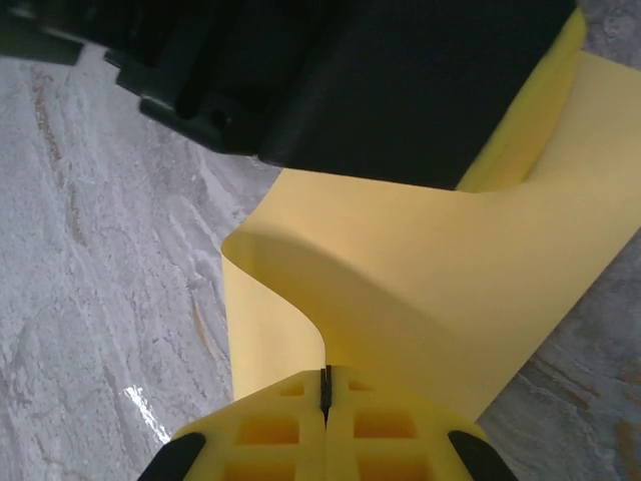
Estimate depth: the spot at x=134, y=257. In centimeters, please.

Around 17.0 centimeters

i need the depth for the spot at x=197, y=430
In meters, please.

Around 0.064 meters

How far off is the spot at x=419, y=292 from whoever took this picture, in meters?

Around 0.111 meters

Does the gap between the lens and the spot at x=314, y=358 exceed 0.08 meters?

Yes

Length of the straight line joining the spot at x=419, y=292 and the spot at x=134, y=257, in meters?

Around 0.125 meters

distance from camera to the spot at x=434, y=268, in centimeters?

Around 11.0 centimeters

